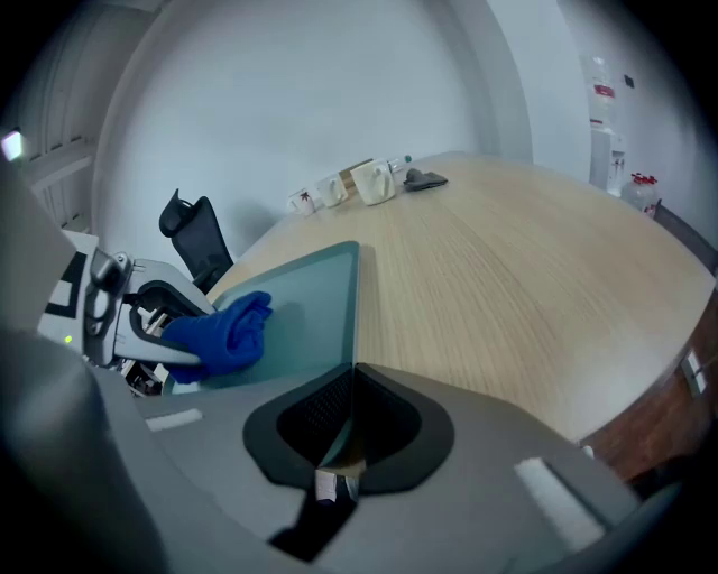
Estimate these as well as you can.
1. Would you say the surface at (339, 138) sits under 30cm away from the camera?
No
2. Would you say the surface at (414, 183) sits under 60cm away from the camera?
Yes
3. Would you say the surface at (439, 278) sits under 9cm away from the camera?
No
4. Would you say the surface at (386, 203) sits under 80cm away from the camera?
Yes
